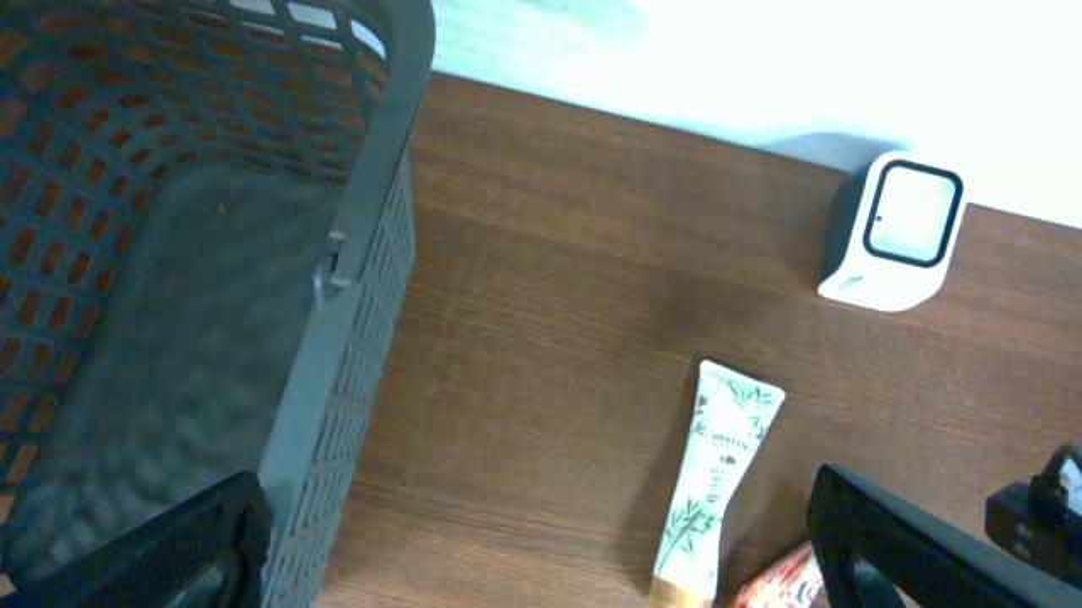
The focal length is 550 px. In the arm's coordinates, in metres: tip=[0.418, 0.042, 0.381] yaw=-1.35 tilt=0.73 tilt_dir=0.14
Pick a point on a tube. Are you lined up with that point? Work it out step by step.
Tube: at (737, 402)
Going straight down, the gripper lands at: (509, 467)
Offset right in the image: about 0.200 m
Offset up in the image: about 0.057 m
Image right, in the arm's axes = (cos(yaw), sin(yaw)) = (cos(-1.35), sin(-1.35)) = (0.219, -0.976)
Image up, in the arm's axes = (-sin(yaw), cos(yaw)) = (0.976, 0.219)
Move = offset right * image right + offset up * image up = 0.200 * (0.219, -0.976) + 0.057 * (0.976, 0.219) = (0.099, -0.183) m
Target = tip + move = (0.418, 0.042) + (0.099, -0.183) = (0.517, -0.141) m
Length of the move = sqrt(0.099^2 + (-0.183)^2) = 0.208 m
Lined up (within 0.02 m)? 0.208 >= 0.02, so no
